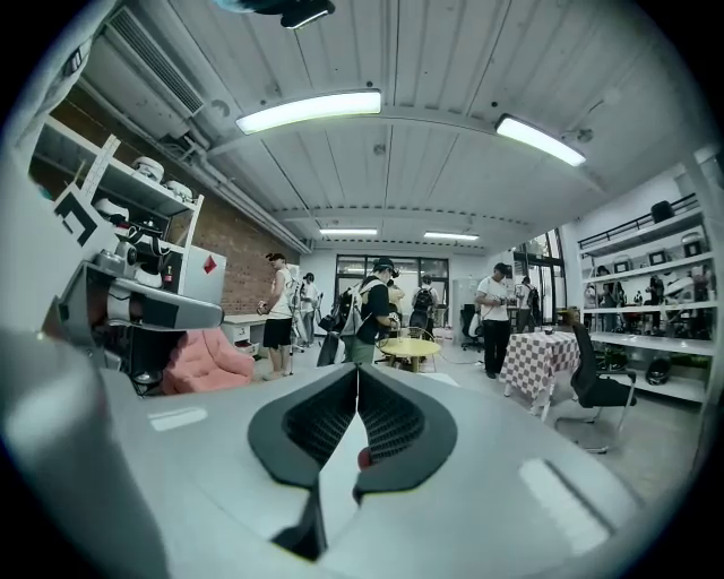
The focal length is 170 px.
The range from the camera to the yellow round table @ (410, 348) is 1.46 m.
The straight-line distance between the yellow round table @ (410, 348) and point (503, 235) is 4.29 m.
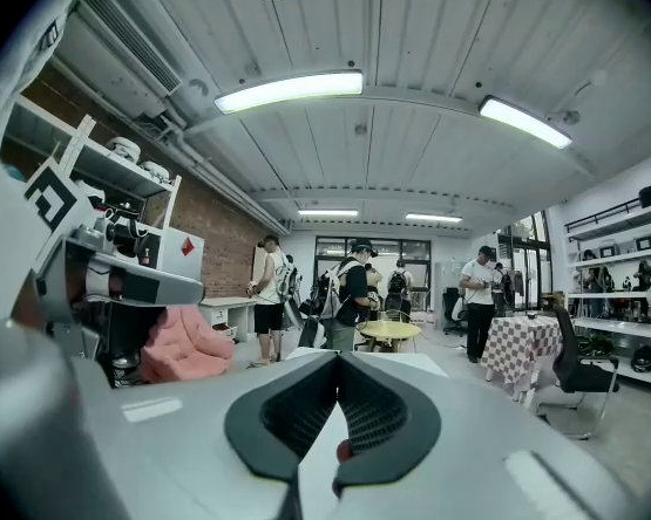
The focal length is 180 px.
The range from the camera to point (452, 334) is 3.43 m.
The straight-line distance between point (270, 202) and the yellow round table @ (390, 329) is 3.75 m.
